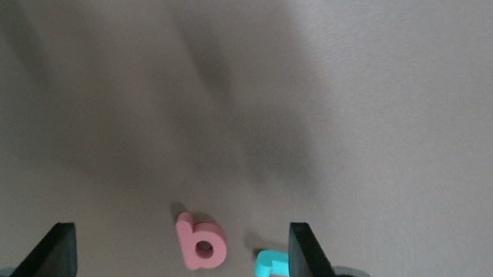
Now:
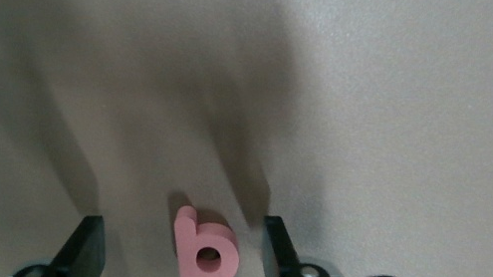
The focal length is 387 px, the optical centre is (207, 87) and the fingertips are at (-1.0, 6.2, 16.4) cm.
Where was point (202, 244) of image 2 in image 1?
[198, 239]
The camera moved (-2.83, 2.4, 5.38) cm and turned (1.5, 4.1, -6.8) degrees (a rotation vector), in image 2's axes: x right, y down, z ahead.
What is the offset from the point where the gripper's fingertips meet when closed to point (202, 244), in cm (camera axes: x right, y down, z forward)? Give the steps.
Same point in image 1: (198, 239)
Lens distortion: small
Without the rotation = (198, 239) rotated by (-1.5, -4.1, 6.8) degrees = (151, 248)
Shift in x = 151 - 202 = -51 px
Pixels from centre = 151 - 207 = -56 px
Depth = (focal length * move right - pixels from centre * move ahead) / shift = (387 * (-2.83) - (-56) * 5.38) / (-51) = (-1095.21 - (-301.28)) / (-51) = -793.93 / (-51) = 15.6 cm
Right of the camera = (x - centre x) * depth / focal length = (202 - 207) * 15.6 / 387 = -0.2 cm
Down from the camera = (y - centre y) * depth / focal length = (244 - 87) * 15.6 / 387 = 6.3 cm
Offset = (right, down, depth) - fingertips = (-0.2, 6.3, 15.6) - (-1.0, 6.2, 16.4) = (0.8, 0.1, -0.8) cm
Between the fingers? yes
